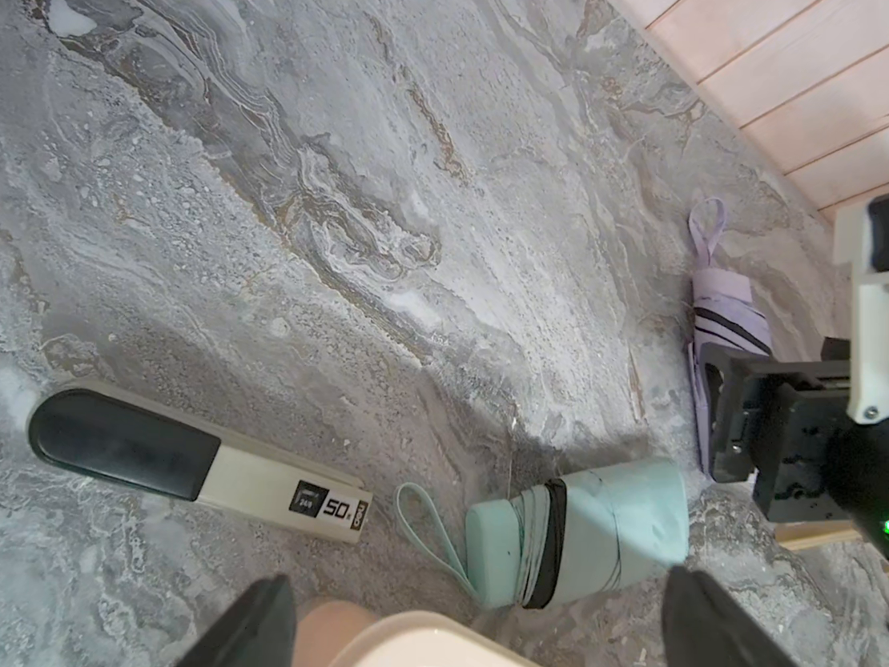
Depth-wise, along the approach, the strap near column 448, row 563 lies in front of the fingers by 15.1 cm.
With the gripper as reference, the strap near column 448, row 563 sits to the left.
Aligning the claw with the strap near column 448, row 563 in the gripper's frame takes 1.8 cm left and 18.8 cm down.
